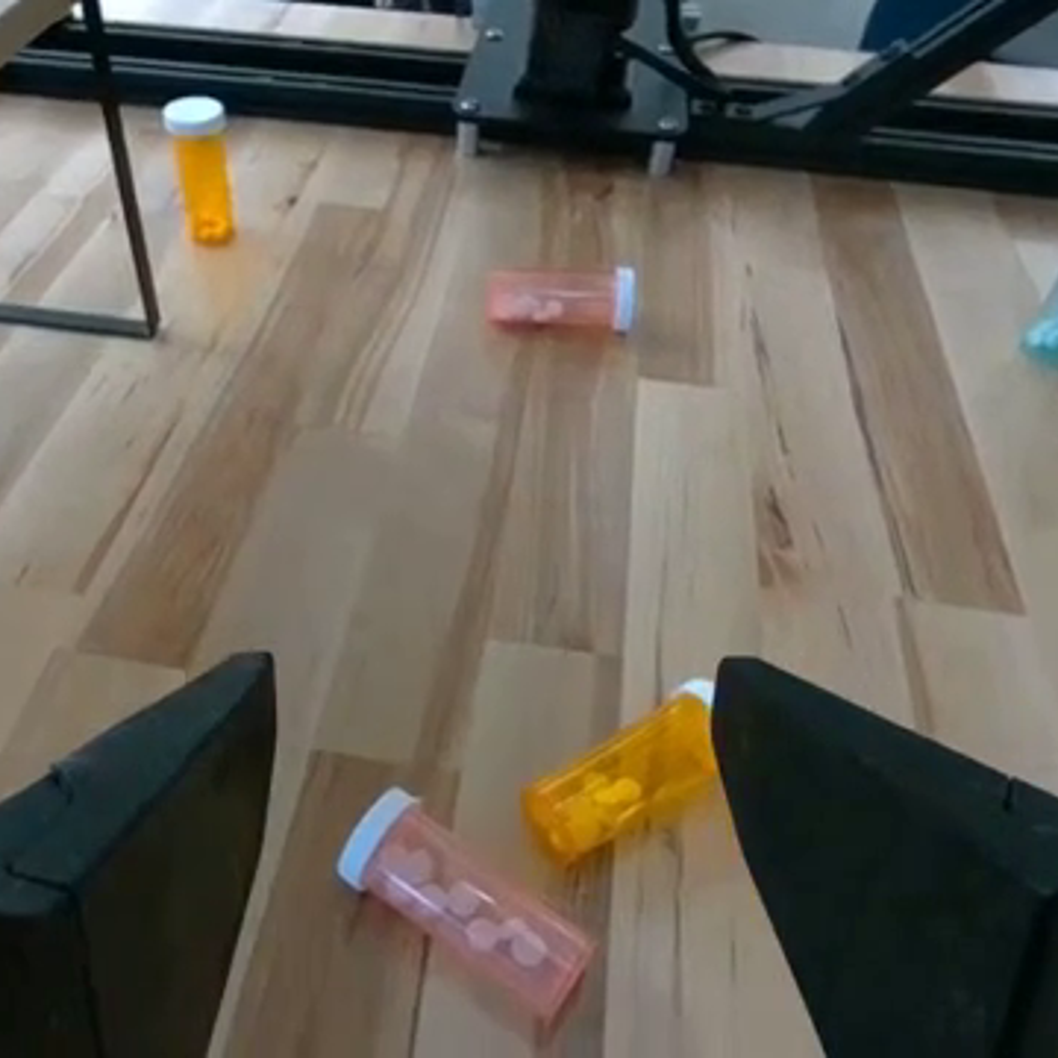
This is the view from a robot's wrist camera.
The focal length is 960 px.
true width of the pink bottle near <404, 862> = 2 cm
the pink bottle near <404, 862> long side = 6 cm
